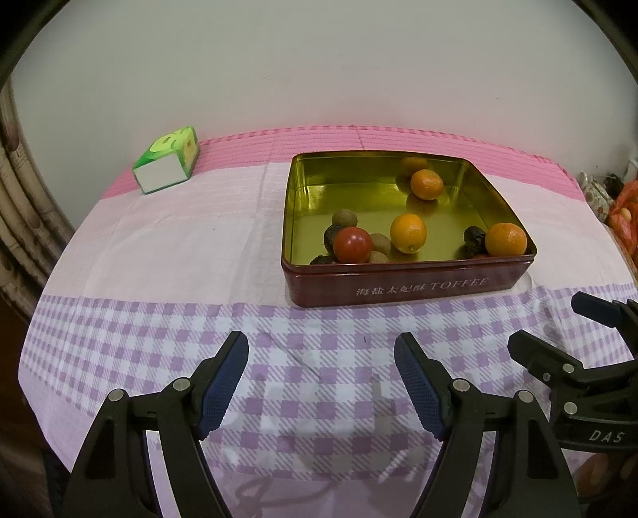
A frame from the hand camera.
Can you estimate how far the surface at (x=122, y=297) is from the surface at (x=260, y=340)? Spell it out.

one hundred eighty-three millimetres

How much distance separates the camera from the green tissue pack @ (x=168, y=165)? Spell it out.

three hundred twenty-one millimetres

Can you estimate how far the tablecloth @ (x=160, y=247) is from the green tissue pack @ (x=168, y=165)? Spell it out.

one hundred sixty-seven millimetres

